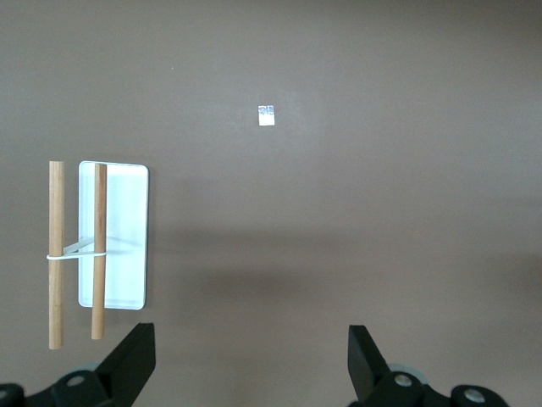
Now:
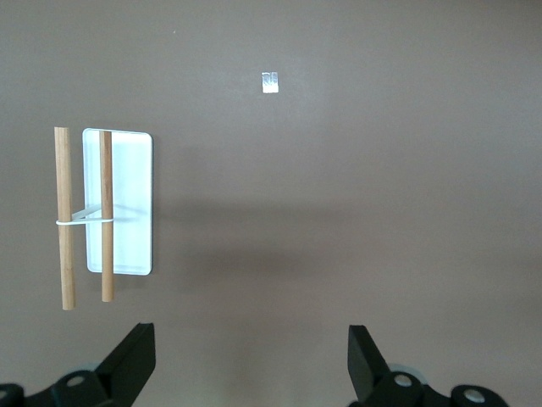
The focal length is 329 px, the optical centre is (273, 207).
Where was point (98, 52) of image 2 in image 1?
[98, 87]
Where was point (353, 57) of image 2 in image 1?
[348, 91]
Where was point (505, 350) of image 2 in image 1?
[515, 388]
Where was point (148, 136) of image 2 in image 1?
[144, 168]
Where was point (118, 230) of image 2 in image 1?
[112, 263]
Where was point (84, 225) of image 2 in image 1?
[76, 260]
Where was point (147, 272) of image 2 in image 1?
[140, 306]
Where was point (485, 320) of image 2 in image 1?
[492, 355]
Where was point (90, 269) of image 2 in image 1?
[81, 303]
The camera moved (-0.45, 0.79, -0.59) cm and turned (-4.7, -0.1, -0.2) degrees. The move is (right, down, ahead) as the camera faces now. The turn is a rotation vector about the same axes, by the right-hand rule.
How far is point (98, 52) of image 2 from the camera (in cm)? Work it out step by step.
In image 1: (98, 87)
Lens distortion: small
Corrected for the turn = (98, 87) rotated by (4.7, 0.1, 0.2) degrees = (93, 55)
Parallax in x = 93 − 98 = -5 px, too small to triangulate
Depth ≈ 49.2 cm
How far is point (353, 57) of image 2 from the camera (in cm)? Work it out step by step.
In image 1: (348, 91)
Lens distortion: small
Corrected for the turn = (348, 91) rotated by (4.7, 0.1, 0.2) degrees = (352, 60)
Parallax in y = 60 − 57 = 3 px, too small to triangulate
Depth ≈ 50.7 cm
